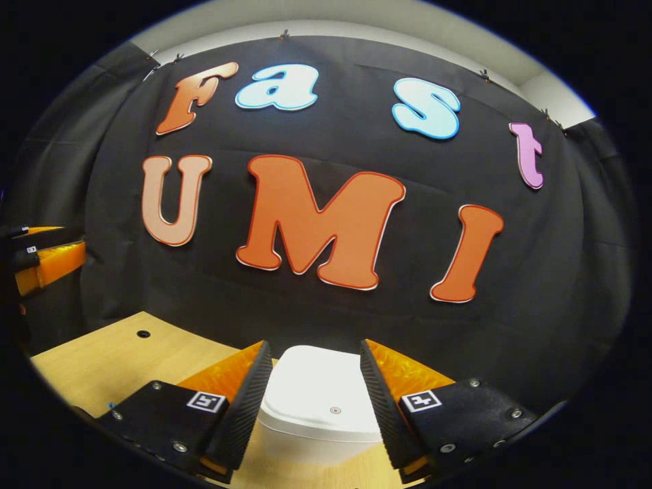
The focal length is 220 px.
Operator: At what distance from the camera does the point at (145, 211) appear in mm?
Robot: 512 mm
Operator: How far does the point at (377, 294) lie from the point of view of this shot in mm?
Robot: 515 mm
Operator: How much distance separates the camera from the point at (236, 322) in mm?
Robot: 570 mm
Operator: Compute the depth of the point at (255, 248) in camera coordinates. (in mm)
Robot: 512 mm
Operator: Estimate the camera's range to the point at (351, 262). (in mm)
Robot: 502 mm
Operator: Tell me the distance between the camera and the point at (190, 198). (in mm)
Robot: 498 mm
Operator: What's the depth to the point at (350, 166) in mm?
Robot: 469 mm
